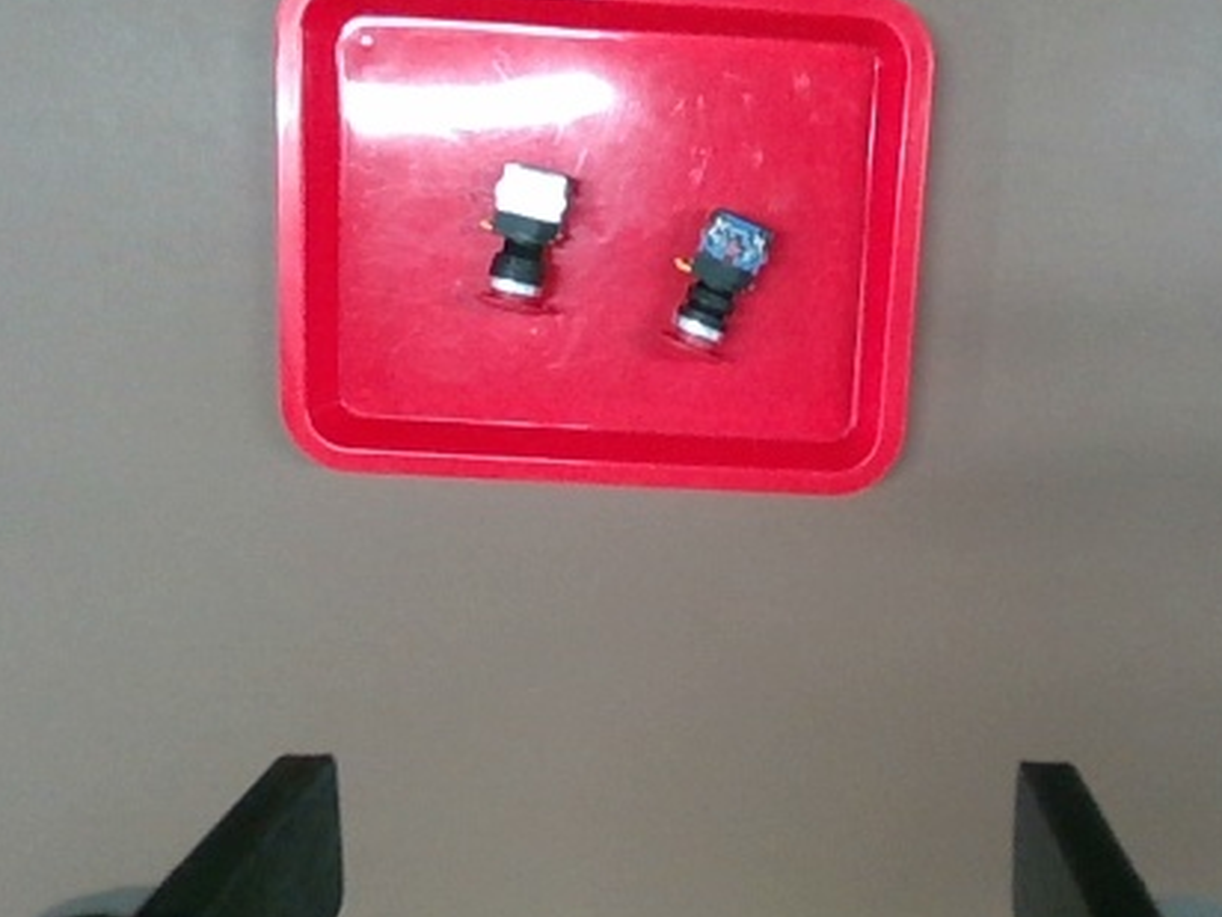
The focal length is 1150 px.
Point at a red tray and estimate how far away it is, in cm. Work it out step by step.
Pixel: (692, 99)
Edges: (280, 210), (917, 244)
Size in pixels = √((917 − 280)² + (244 − 210)²) = 638 px
Physical size ≈ 33.3 cm
Depth = focal length × physical size ÷ size in pixels = 1150 × 33.3 ÷ 638 = 60.0 cm
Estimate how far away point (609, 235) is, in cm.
62.8
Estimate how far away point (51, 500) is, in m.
0.64
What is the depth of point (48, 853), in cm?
68.1
